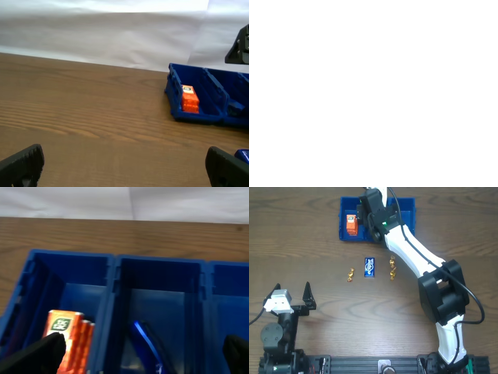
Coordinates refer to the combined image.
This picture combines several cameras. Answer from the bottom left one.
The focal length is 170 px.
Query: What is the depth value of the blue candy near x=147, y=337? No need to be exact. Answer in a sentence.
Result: It's roughly 19 centimeters from the lens.
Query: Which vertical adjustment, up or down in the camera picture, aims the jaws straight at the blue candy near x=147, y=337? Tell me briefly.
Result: Needs to go down.
